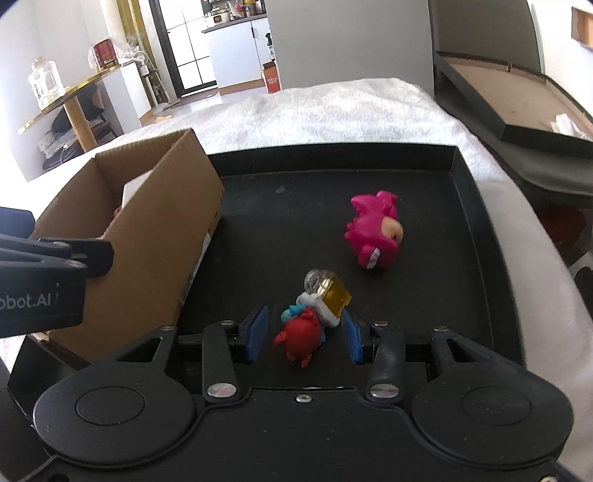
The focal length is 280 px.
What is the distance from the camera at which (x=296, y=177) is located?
29.6 centimetres

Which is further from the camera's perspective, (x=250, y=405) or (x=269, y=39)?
(x=269, y=39)

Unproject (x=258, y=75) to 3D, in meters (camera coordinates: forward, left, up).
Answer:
(2.286, 0.443, 1.629)

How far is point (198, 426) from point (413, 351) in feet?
0.227

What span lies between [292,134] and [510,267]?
13.66 inches

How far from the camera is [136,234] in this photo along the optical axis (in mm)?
146

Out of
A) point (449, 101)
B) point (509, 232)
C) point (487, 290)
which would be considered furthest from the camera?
point (449, 101)

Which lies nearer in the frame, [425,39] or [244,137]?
[244,137]

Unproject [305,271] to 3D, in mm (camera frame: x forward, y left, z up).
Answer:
(209, -1, -21)

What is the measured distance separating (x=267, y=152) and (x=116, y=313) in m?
0.228

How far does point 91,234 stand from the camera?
23.9 centimetres

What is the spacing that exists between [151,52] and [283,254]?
11.266ft

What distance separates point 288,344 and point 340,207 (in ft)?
0.464

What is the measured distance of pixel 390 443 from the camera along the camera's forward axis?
0.040 meters

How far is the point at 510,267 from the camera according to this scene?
6.91 inches

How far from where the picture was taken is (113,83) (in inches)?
49.30

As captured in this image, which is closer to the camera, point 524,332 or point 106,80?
point 524,332

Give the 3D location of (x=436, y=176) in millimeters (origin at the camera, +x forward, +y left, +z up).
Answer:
(263, -140, 72)

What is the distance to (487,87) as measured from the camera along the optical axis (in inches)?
16.98

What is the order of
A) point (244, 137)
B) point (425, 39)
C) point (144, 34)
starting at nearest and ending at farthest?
point (244, 137)
point (425, 39)
point (144, 34)

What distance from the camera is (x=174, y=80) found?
2.552 meters

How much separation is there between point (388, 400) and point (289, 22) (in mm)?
1582

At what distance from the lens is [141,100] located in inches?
89.20
